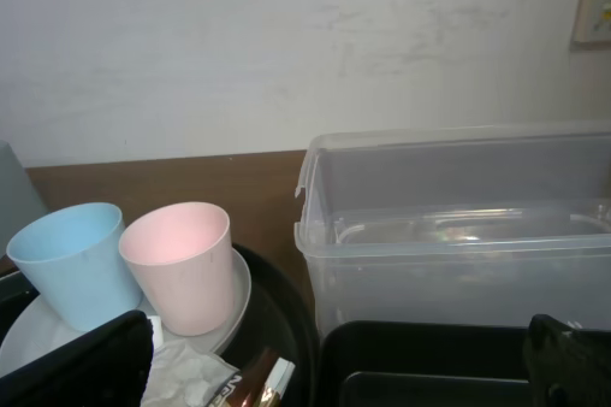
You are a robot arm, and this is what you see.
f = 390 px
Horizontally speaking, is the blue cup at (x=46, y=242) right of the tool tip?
no
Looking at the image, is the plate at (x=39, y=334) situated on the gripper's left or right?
left
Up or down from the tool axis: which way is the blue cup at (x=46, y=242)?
down
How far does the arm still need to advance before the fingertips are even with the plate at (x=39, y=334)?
~16.2 cm
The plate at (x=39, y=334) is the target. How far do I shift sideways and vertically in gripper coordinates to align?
24.1 cm left and 16.5 cm down
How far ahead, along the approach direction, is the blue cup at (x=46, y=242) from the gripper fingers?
~19.0 cm
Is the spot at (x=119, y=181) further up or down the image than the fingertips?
up
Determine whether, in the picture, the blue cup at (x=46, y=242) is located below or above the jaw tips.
above
